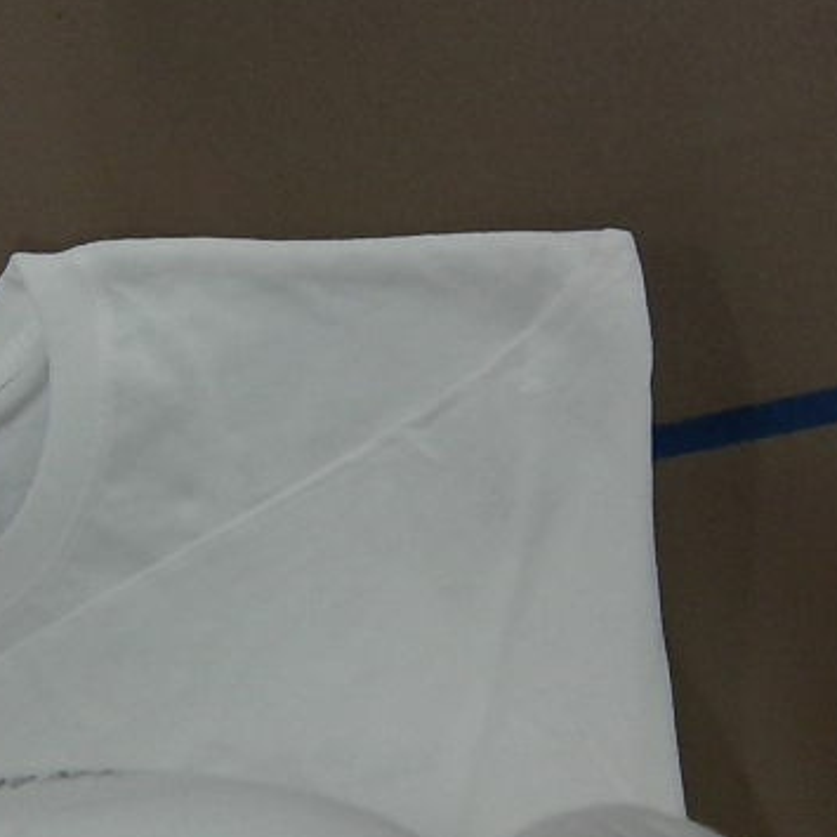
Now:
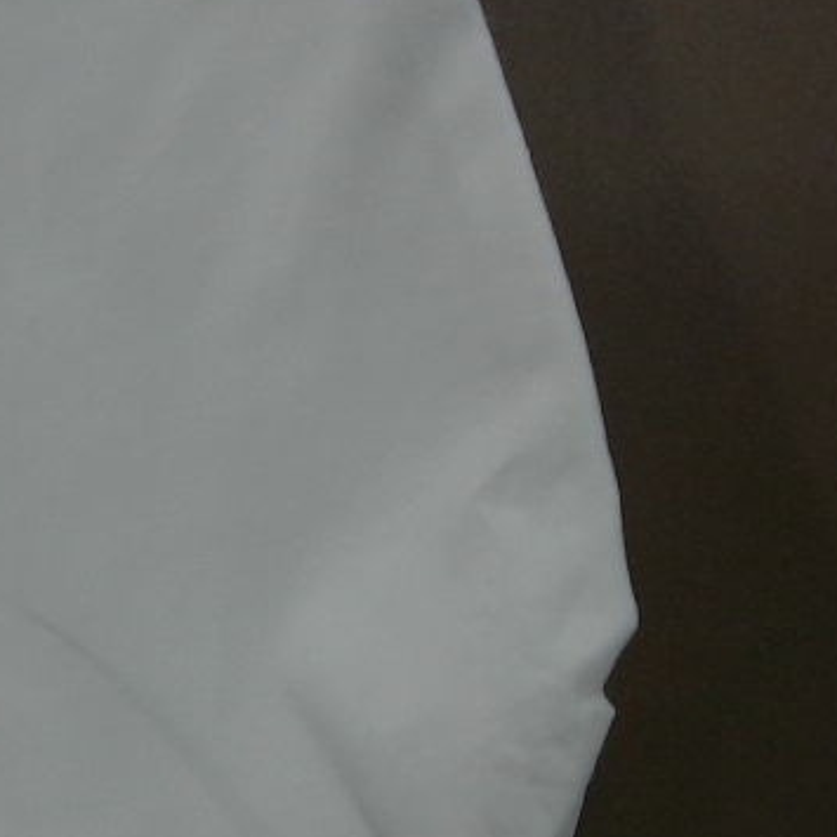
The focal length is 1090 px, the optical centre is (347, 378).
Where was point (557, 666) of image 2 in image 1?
out of view
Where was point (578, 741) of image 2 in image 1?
out of view
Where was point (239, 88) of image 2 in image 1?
[557, 625]
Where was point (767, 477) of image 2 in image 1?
out of view
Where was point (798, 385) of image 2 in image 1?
out of view
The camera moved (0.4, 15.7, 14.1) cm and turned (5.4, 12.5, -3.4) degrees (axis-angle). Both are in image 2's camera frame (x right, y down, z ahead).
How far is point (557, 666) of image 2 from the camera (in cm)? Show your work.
Same point in image 1: out of view, so can't triangulate
Depth ~ 16.7 cm
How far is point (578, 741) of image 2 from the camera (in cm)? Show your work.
Same point in image 1: out of view, so can't triangulate
Depth ~ 16.8 cm
